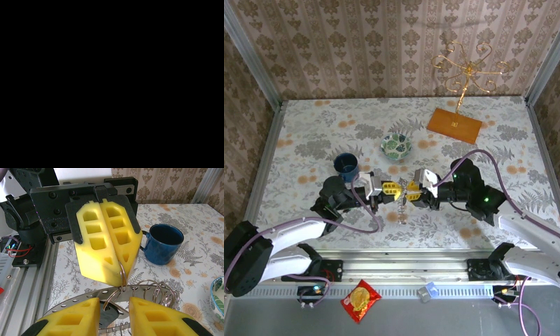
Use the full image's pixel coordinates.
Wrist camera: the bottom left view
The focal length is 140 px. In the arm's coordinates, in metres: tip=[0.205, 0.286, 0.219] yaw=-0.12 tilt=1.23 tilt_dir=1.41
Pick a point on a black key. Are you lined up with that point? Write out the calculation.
Black key: pixel (106, 316)
Spot straight below the gripper: (113, 311)
Error right in the picture: about -0.004 m
Error up in the picture: about 0.001 m
Picture right, in the arm's axes = (cos(yaw), sin(yaw)) = (cos(-0.12), sin(-0.12)) = (0.993, -0.120)
Picture up, in the arm's axes = (-sin(yaw), cos(yaw)) = (0.120, 0.993)
Move = error right * picture right + error up * picture up = -0.004 * (0.993, -0.120) + 0.001 * (0.120, 0.993) = (-0.004, 0.001) m
Goal = tip + move = (0.205, 0.286) + (-0.004, 0.001) = (0.201, 0.287) m
Length of the move = sqrt((-0.004)^2 + 0.001^2) = 0.004 m
Lined up (within 0.02 m)? 0.004 < 0.02, so yes
